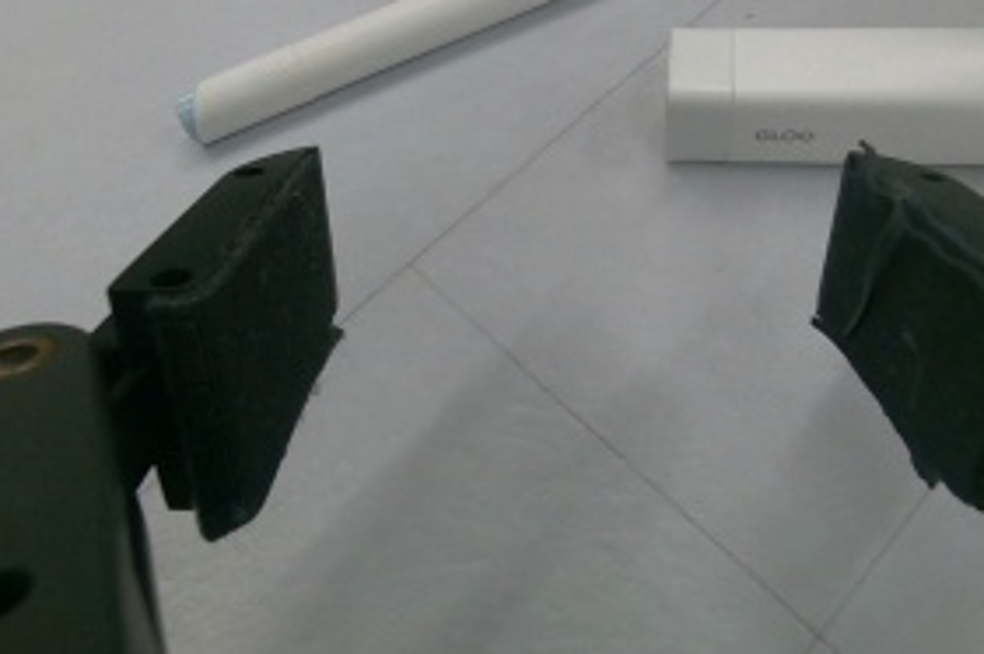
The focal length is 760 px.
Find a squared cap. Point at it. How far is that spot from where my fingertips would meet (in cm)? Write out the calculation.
Where the fingertips would meet: at (562, 240), depth ≈ 10.8 cm
Squared cap: at (702, 96), depth ≈ 13.7 cm
Forward = object depth - fingertip depth = 13.7 - 10.8 = 2.9 cm
Right of the fingertips ≈ 2.6 cm
Down from the fingertips ≈ -2.7 cm
Distance = sqrt(forward^2 + right^2 + down^2) = sqrt(2.9^2 + 2.6^2 + (-2.7)^2) = 4.7 cm
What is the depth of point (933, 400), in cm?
8.6
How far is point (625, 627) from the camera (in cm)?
11.2
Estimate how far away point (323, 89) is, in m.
0.17
